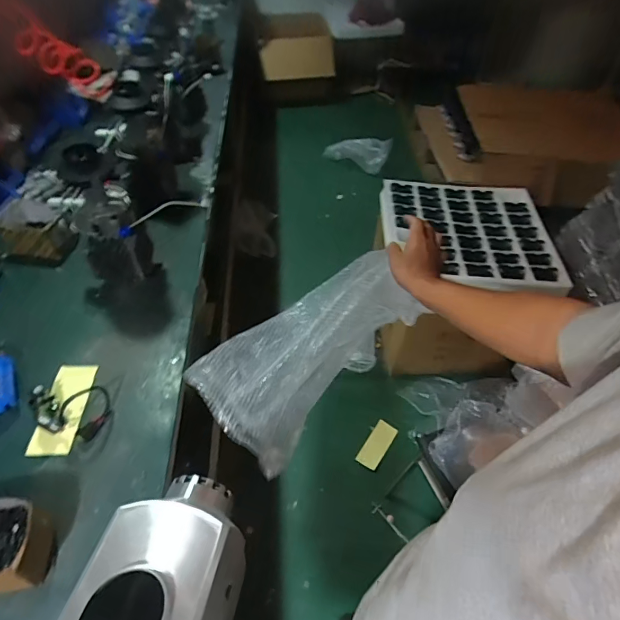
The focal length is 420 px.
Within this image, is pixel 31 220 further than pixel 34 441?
Yes

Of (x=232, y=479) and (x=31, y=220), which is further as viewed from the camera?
(x=232, y=479)

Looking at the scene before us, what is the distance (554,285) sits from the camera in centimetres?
124.3

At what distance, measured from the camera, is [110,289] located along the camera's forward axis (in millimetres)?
1009

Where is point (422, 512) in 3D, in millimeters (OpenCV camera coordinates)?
(369, 664, 1374)

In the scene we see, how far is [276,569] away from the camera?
4.175ft

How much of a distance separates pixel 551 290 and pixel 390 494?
81.1 centimetres

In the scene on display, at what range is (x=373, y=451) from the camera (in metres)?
1.479

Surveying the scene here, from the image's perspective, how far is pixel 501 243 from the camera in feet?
4.476

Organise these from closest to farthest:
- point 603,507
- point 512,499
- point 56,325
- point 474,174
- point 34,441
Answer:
1. point 603,507
2. point 512,499
3. point 34,441
4. point 56,325
5. point 474,174

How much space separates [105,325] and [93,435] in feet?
0.933

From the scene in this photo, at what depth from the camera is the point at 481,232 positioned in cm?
140.6

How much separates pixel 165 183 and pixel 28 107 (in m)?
0.609

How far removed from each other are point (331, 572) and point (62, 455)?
917mm

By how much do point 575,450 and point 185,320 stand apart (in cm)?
86.7

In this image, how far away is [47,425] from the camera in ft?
2.494

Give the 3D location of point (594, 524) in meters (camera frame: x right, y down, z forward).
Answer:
(0.125, 0.094, 0.185)

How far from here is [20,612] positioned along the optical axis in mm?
616

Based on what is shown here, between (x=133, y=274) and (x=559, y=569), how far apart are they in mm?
996

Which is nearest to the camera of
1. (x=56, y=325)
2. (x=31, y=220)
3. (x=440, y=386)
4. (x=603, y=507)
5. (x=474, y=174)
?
(x=603, y=507)

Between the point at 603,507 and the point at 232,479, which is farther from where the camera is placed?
the point at 232,479

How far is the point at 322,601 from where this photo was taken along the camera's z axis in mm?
1241

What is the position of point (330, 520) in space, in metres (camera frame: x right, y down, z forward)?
(0.067, 0.677, 1.350)
